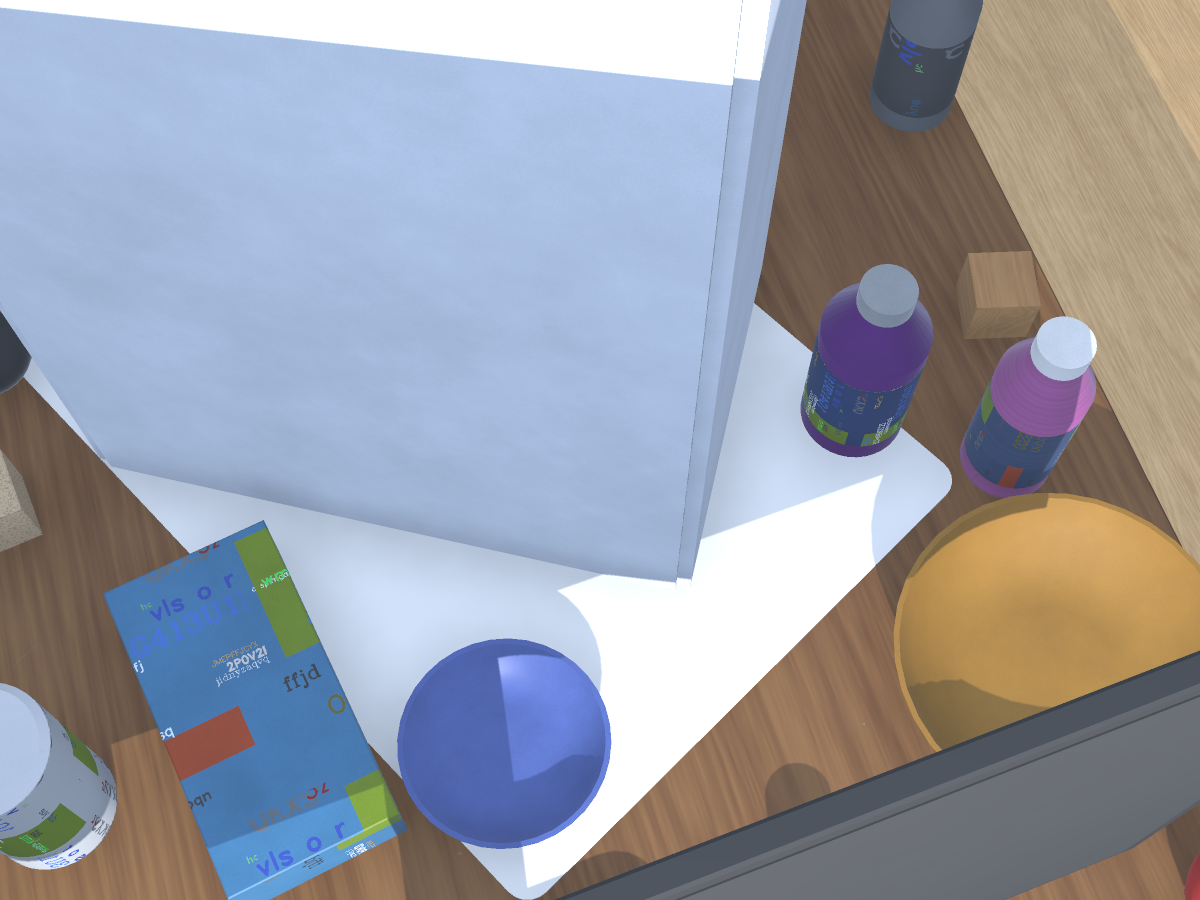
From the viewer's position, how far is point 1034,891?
840 millimetres

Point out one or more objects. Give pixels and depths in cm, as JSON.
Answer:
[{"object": "bottle", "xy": [1031, 409], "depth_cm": 84.2}, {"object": "box", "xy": [253, 716], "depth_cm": 83.6}]

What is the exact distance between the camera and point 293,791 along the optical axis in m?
0.820

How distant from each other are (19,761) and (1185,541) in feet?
4.345

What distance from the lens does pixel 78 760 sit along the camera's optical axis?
796 mm

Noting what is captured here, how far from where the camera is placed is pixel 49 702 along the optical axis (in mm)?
883

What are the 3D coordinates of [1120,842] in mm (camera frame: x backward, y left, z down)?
(-662, -212, 159)

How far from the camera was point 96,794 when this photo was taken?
0.821m

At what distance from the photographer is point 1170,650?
2.889 ft

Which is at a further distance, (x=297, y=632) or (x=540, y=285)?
(x=297, y=632)

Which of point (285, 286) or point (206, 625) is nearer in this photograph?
point (285, 286)

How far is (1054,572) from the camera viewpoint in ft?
2.969

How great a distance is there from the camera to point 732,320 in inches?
27.31

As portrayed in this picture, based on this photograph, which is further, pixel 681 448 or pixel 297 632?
pixel 297 632

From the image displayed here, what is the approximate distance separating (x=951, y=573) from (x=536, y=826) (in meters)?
0.264

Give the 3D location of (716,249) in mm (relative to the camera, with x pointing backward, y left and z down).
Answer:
(-590, -42, -73)

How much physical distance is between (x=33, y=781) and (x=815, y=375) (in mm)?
450

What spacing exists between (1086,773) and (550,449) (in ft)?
1.284
